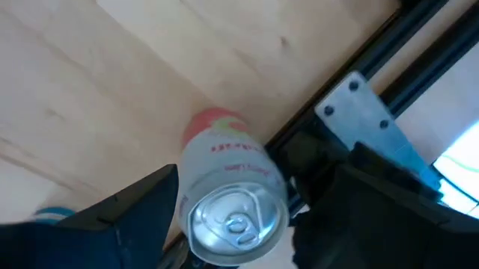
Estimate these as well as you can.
sideways move needed to align with the metal bracket at (x=359, y=119)? Right by 3.9in.
Looking at this frame, should the TCP go left to align with the white-and-pink can at (x=233, y=209)? Reply YES or NO. YES.
by how far is the white-and-pink can at (x=233, y=209) above or below the gripper axis in the wrist cam image Down by 1.5in.
Does the TCP fall short of the white-and-pink can at (x=233, y=209) after 1.9in along its heading? Reply YES or NO. NO.
Would the gripper still be short of the metal bracket at (x=359, y=119) after advancing 10in in the direction it points? Reply YES or NO. NO.
